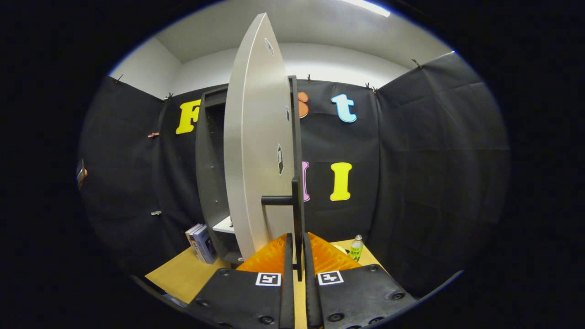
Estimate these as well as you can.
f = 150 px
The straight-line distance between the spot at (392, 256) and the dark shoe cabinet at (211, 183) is 124.1 cm.
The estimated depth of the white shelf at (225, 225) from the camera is 50.1 cm.
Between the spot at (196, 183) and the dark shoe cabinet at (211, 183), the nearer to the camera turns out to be the dark shoe cabinet at (211, 183).
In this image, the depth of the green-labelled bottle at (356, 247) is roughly 54.1 cm.
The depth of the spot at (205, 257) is 50.6 cm.
